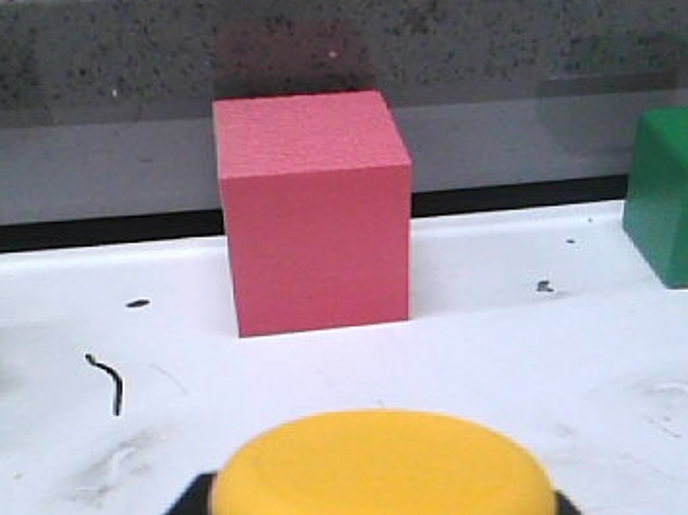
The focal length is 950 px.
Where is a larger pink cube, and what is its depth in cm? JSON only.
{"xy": [315, 168], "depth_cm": 28.9}
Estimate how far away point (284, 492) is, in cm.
10.1
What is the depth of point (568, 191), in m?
0.40
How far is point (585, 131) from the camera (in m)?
0.38
